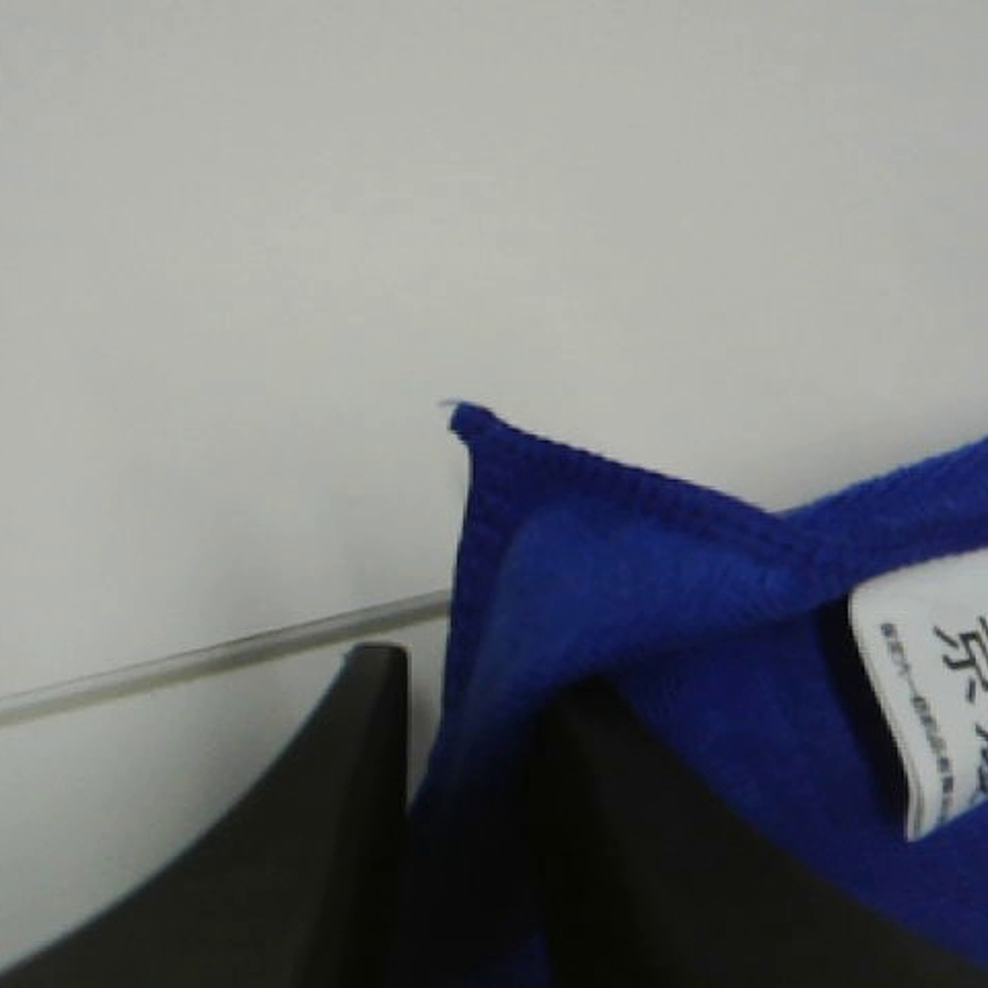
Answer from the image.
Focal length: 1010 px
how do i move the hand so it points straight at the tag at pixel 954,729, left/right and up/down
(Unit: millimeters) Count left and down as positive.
-64, +9
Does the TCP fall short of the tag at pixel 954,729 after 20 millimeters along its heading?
No.
